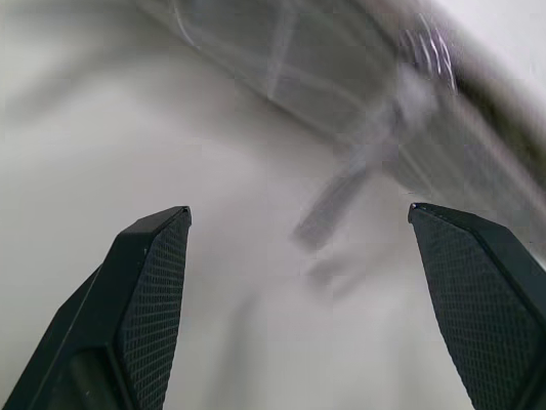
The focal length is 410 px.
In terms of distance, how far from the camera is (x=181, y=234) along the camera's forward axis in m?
0.097

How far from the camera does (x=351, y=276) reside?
0.175m

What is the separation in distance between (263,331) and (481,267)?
4.19 inches

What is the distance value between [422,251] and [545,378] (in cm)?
4.1

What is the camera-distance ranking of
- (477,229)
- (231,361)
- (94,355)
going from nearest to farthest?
1. (94,355)
2. (477,229)
3. (231,361)

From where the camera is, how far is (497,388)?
6.8 cm

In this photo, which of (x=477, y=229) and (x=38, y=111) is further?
(x=38, y=111)

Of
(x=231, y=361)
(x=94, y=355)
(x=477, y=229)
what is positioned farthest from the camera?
(x=231, y=361)

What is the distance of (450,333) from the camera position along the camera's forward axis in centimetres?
8.3

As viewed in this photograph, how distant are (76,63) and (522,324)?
0.640 ft

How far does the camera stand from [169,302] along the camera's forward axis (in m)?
0.081

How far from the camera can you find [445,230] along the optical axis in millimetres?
85

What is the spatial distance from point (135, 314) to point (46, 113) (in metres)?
0.141

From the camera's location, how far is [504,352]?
0.066 m

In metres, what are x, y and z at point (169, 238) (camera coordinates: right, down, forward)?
(-0.022, 0.007, 0.084)

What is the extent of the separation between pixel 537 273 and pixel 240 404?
11.6 cm

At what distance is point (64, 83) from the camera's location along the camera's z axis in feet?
0.579

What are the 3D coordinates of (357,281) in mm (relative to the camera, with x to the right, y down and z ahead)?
(36, 33, 175)

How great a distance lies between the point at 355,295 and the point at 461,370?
0.095 m

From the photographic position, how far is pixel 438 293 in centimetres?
8.9

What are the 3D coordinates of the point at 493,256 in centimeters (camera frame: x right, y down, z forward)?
(3.8, 0.9, 7.0)

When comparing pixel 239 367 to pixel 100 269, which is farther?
pixel 239 367

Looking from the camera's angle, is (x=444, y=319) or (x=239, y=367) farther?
(x=239, y=367)
